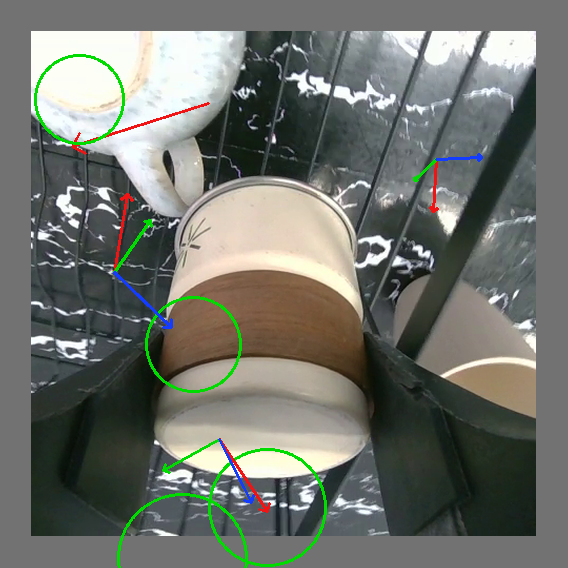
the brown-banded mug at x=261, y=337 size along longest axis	0.104 meters
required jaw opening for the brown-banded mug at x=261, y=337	0.063 meters
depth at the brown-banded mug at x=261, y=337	0.108 meters
